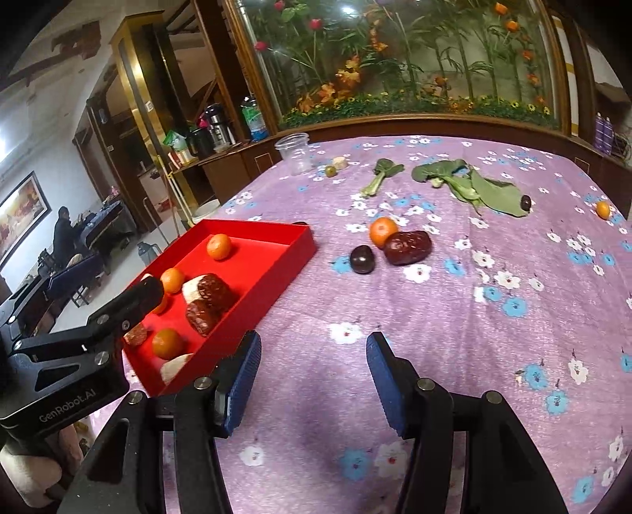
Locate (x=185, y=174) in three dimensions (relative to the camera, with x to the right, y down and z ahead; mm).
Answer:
(-1140, -881, 1843)

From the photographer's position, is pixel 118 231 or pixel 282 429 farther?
pixel 118 231

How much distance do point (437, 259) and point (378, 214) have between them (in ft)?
0.350

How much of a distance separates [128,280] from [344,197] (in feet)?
9.071

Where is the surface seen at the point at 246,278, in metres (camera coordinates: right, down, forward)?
(-0.078, 0.006, 0.282)

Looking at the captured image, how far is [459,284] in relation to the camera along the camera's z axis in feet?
0.621

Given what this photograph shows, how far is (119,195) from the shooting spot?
280.1 cm

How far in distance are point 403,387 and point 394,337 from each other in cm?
10.5

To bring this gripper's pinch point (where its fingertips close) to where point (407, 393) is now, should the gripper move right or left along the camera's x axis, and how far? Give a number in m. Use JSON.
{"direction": "right", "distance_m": 0.031}

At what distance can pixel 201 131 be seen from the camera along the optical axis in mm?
1396

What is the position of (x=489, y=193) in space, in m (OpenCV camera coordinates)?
(0.261, -0.117, 0.273)

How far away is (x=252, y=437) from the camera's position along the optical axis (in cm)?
14.2

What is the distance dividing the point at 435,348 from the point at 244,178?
5.313 ft

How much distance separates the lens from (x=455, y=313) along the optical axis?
0.172 meters

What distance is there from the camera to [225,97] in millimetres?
1256

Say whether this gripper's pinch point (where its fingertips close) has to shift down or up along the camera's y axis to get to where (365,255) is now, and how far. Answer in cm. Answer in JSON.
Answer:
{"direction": "up", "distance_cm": 5.3}

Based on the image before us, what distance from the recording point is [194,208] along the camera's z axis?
204.3 centimetres

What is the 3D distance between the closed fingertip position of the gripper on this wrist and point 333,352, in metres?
0.061

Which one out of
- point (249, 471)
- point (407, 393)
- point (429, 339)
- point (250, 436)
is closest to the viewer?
point (407, 393)

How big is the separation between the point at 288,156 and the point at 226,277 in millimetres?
334

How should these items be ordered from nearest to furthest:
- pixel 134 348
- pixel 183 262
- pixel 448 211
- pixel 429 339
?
pixel 429 339
pixel 134 348
pixel 448 211
pixel 183 262

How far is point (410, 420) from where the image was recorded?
0.203 feet

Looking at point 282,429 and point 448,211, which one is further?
point 448,211

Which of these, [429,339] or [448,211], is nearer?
[429,339]

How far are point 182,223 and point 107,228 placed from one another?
1.812 meters

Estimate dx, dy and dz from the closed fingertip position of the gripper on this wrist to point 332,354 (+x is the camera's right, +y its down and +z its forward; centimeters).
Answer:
(1.5, 2.7, 5.1)

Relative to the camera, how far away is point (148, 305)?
0.369ft
